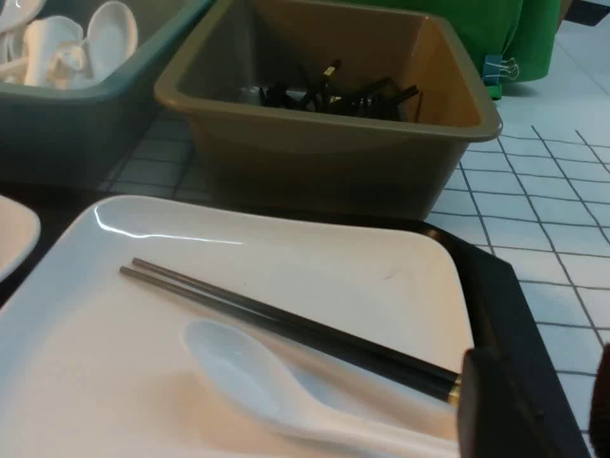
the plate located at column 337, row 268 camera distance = 36.1 cm
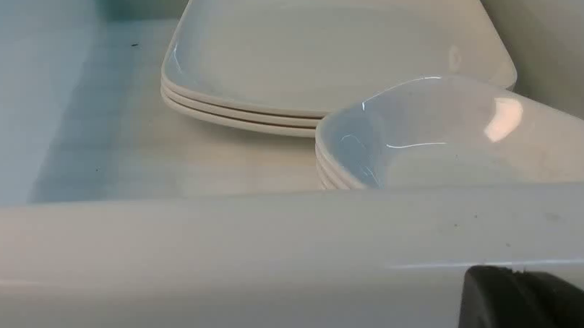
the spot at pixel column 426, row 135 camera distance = 34.0 cm
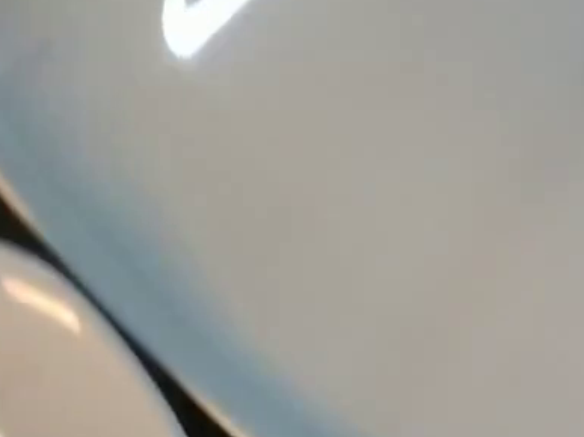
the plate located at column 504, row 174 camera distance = 34.3 cm
